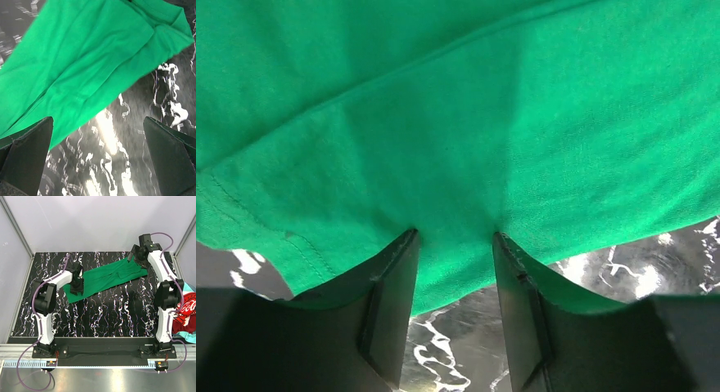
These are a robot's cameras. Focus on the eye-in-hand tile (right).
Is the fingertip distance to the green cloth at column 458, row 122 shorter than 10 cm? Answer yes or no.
yes
